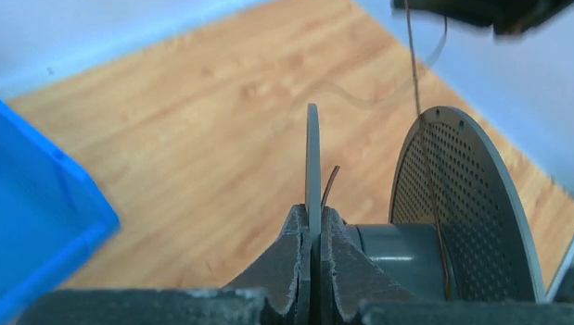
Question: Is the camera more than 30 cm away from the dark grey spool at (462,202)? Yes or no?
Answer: No

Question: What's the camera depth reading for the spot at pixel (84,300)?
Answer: 3 cm

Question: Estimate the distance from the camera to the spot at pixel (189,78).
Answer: 63 cm

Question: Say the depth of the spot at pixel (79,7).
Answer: 55 cm

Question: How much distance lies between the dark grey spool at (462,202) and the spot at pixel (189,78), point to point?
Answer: 54 cm

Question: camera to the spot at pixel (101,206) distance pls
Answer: 42 cm

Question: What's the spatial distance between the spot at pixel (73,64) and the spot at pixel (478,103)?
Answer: 76 cm

